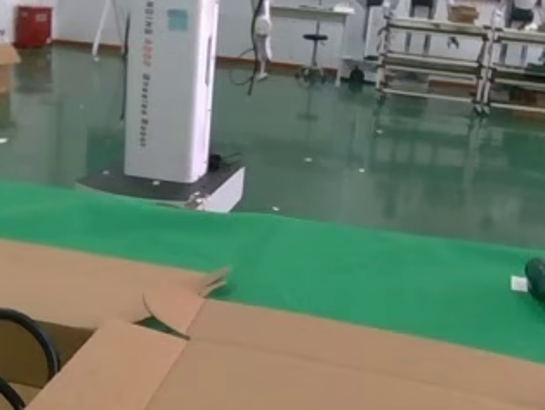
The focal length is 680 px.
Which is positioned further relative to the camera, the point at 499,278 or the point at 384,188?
the point at 384,188

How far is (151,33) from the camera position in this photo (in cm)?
245.1

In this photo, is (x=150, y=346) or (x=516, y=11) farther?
(x=516, y=11)

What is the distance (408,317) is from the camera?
24.04 inches

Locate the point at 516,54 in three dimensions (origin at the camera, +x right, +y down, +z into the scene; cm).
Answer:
(208.8, -128.4, 575.7)

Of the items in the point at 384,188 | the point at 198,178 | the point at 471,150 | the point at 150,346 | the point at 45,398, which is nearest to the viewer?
the point at 45,398

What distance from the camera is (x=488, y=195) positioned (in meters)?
3.779

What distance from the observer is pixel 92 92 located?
5.517 metres

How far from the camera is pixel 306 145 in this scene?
176.53 inches

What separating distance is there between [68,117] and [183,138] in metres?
2.461

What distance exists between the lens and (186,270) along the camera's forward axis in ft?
2.181

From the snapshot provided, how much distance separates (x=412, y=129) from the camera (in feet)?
16.745

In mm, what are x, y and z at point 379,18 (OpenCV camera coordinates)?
(988, -1723, 6250)

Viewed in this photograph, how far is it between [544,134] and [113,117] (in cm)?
329.0

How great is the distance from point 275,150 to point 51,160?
1.345m

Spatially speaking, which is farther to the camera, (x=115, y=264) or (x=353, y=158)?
(x=353, y=158)

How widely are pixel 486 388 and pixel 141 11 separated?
2.244 m

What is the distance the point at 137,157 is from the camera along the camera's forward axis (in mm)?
2582

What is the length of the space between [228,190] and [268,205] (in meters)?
0.639

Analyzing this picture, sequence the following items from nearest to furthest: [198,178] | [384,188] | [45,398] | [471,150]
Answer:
[45,398]
[198,178]
[384,188]
[471,150]

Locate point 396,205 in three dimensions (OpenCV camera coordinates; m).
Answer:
(0.640, 0.005, 3.499)

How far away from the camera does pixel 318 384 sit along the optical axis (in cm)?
44.0

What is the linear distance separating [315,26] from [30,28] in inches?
110.63
